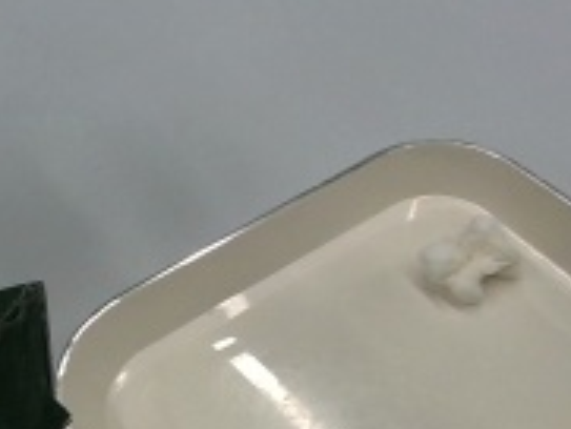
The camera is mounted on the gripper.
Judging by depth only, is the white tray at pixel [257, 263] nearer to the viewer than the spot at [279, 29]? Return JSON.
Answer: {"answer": true}
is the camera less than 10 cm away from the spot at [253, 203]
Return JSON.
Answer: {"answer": false}
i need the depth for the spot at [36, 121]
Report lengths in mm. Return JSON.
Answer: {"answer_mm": 294}
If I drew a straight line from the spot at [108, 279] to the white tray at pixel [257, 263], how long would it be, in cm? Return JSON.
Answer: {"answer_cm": 5.2}
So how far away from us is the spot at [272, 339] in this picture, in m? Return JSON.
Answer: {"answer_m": 0.196}
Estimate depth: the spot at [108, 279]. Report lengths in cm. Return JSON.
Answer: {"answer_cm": 22.4}
